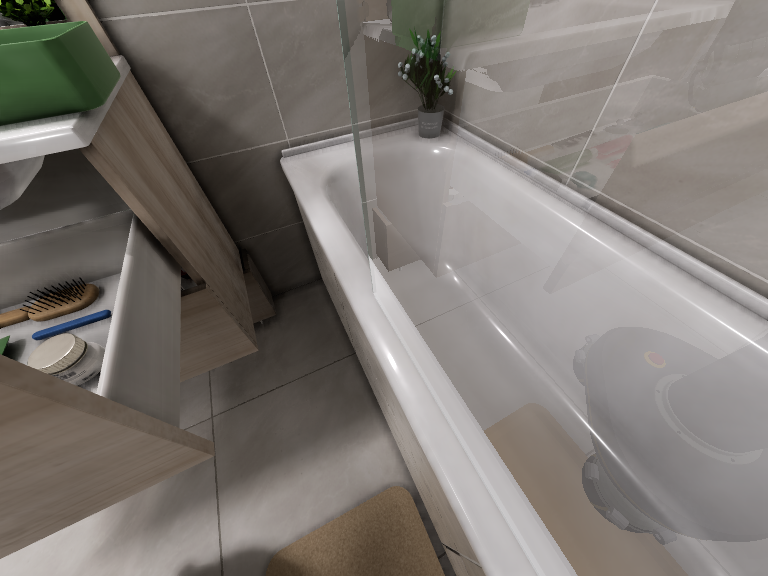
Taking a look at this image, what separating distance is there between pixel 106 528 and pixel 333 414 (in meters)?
0.671

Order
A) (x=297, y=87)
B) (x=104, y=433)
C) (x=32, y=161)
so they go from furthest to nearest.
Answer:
(x=297, y=87)
(x=32, y=161)
(x=104, y=433)

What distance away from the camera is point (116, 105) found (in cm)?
48.4

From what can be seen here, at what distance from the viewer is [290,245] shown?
113.9cm

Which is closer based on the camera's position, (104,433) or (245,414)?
(104,433)

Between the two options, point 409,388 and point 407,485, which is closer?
point 409,388

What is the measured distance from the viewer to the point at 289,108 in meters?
0.814

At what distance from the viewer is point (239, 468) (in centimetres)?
85.1

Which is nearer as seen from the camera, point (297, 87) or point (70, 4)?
point (70, 4)

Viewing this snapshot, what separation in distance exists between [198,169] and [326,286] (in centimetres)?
62.6

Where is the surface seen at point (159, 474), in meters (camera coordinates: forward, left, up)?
(0.332, 0.269, -0.223)

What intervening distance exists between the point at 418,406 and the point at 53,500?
1.288 feet

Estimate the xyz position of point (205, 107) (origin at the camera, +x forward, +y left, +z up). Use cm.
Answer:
(73.1, 47.1, 47.6)

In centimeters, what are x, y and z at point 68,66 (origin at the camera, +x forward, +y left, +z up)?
(33.3, 37.9, 26.6)

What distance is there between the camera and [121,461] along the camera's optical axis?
0.279 metres

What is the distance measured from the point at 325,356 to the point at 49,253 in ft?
2.517

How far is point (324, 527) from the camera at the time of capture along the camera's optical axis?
0.745 meters

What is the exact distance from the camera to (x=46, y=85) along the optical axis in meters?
0.332

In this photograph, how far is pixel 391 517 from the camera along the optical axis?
2.477 feet

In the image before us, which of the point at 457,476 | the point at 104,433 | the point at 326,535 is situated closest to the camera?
the point at 104,433

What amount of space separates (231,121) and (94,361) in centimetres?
68.4

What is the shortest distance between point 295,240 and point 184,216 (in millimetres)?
535

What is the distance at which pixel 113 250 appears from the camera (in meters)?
0.513
